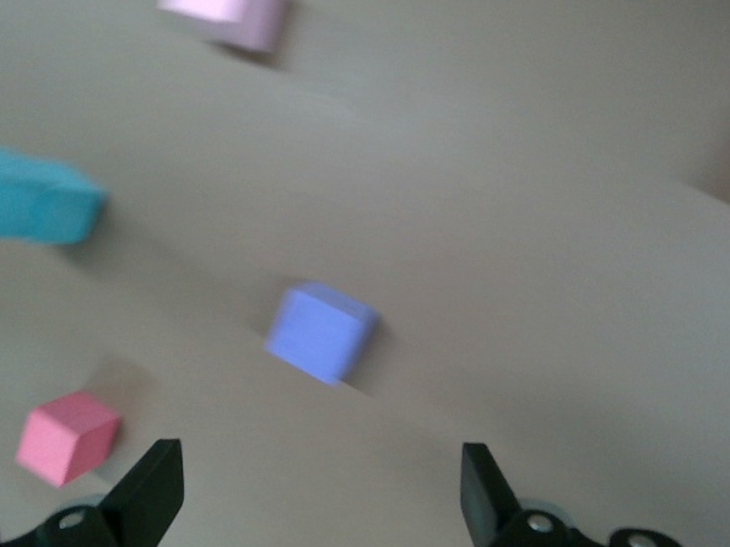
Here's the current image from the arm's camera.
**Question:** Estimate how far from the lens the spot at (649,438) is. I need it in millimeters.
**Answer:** 393 mm

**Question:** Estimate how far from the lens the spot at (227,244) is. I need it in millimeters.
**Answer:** 464 mm

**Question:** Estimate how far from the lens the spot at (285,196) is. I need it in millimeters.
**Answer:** 446 mm

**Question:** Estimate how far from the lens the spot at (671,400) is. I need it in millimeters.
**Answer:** 387 mm

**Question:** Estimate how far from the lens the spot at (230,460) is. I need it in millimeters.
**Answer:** 485 mm

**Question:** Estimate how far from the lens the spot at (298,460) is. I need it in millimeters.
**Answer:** 467 mm

